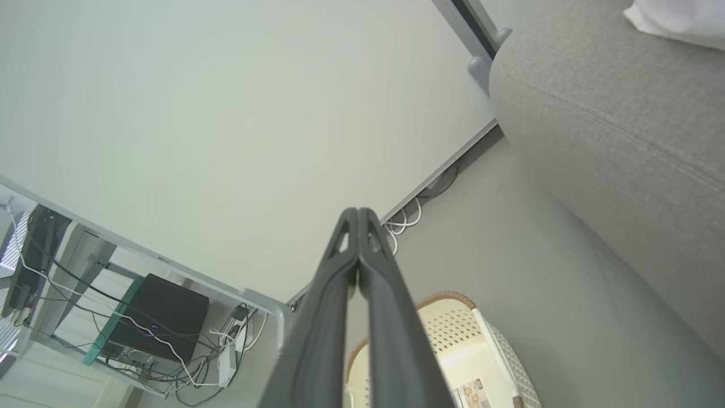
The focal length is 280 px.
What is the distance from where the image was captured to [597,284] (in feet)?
1.401

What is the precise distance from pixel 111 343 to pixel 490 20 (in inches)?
78.74

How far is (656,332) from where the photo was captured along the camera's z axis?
34.5cm

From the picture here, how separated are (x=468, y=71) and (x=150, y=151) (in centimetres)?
76.3

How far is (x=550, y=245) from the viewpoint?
1.695 ft

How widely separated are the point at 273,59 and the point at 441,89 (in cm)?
38.0

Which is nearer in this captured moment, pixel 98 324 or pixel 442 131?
pixel 442 131

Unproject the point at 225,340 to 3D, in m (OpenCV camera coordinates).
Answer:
(-0.659, 0.681, 1.337)

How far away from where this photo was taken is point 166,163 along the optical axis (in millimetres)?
658

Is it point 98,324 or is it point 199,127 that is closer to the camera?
point 199,127

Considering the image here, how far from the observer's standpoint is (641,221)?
201mm

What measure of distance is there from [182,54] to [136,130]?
211 mm

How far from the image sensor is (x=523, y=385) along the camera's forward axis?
0.341m

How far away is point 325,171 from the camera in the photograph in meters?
0.723

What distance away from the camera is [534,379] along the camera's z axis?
0.421 m

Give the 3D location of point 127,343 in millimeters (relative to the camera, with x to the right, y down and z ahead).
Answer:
(-1190, 727, 1356)

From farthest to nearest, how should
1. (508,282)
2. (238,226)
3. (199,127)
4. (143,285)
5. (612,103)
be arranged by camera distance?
(143,285), (238,226), (199,127), (508,282), (612,103)

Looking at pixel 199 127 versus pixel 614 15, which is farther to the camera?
pixel 199 127

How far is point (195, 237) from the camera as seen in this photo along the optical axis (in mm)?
787

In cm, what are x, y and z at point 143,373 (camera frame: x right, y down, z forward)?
(-126.0, 99.7, 153.7)

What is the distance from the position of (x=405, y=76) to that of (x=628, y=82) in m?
0.476

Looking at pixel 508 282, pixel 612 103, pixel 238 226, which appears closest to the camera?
pixel 612 103

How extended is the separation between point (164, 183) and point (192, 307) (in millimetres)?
1639
